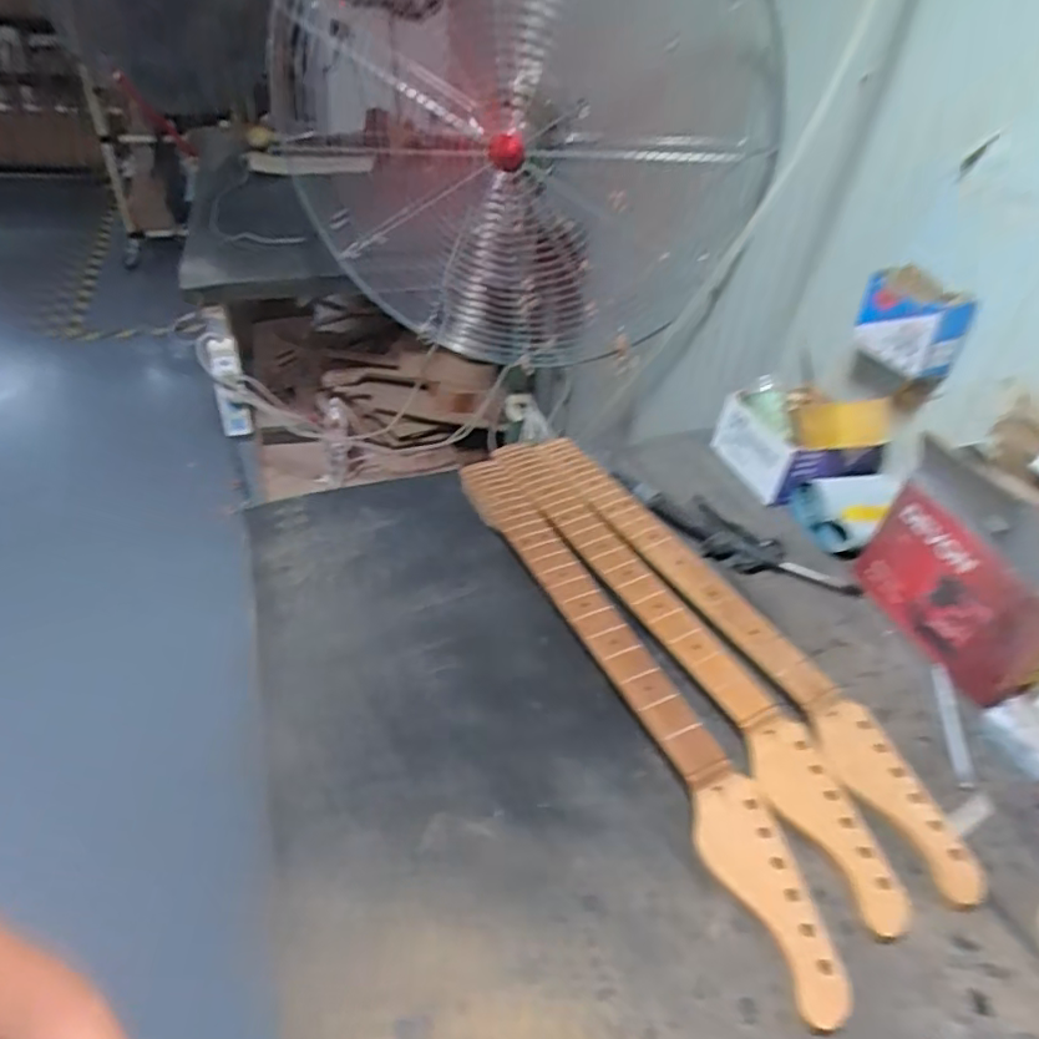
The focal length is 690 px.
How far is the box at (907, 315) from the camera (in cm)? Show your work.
Opposite edges: (862, 296), (962, 346)
Actual span ≈ 12.9 cm
Span in the image = sqrt((962 - 862)^2 + (346 - 296)^2) = 112 px
Distance from the camera = focal length * actual span / span in the image = 690 * 12.9 / 112 = 79.5 cm
